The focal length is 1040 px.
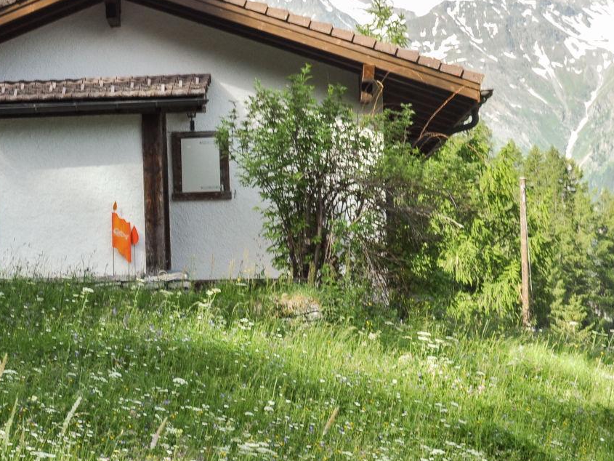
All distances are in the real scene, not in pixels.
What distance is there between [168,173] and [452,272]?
67.1 ft

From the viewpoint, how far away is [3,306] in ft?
42.0

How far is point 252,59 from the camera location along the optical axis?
62.4 ft

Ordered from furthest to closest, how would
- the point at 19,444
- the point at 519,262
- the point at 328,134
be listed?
the point at 519,262 → the point at 328,134 → the point at 19,444

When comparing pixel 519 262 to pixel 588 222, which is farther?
pixel 588 222

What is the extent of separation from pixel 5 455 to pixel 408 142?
45.1 feet

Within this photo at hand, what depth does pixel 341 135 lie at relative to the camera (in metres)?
16.1

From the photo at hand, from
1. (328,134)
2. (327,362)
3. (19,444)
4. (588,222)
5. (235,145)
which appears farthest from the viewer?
(588,222)

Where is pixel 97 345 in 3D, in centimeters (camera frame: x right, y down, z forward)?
(-232, 128, 1128)

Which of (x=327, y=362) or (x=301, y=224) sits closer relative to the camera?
(x=327, y=362)

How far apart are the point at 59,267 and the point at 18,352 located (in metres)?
6.41

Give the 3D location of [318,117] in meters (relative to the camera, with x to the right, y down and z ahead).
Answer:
(0.15, -1.68, 15.77)

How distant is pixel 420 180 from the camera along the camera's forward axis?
51.6 feet

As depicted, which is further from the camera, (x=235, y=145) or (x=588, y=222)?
(x=588, y=222)

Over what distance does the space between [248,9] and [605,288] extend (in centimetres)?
6779

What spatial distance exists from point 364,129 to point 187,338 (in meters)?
5.77

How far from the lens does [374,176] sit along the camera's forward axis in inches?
619

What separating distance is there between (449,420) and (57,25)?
11.9 meters

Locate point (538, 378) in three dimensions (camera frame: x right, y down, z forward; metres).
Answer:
(2.88, 1.87, 13.55)

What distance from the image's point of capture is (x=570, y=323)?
20696mm

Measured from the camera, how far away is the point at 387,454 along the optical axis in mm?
9104

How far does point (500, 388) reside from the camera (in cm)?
1257

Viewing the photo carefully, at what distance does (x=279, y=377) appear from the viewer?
36.4 ft
